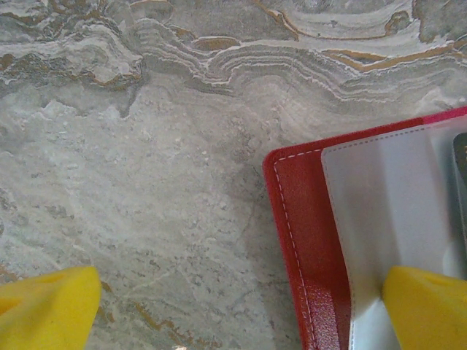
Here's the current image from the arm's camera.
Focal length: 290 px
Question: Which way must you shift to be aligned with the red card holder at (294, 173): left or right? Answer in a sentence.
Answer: From the hand's current position, the red card holder is to the right.

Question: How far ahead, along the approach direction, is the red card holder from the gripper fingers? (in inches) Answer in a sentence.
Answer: The gripper's remaining advance to be level with the red card holder is 0.7 inches.

